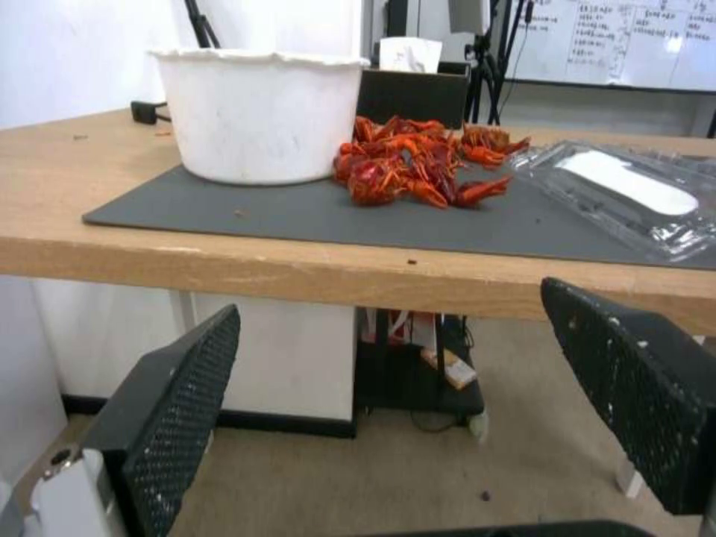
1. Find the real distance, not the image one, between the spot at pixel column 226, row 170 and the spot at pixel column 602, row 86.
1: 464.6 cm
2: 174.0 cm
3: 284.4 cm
3
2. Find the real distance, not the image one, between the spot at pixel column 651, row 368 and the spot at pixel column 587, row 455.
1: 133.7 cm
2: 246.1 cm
1
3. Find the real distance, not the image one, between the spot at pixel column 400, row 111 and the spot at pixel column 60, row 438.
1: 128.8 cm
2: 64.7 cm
1
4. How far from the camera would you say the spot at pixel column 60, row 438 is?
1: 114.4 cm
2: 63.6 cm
1
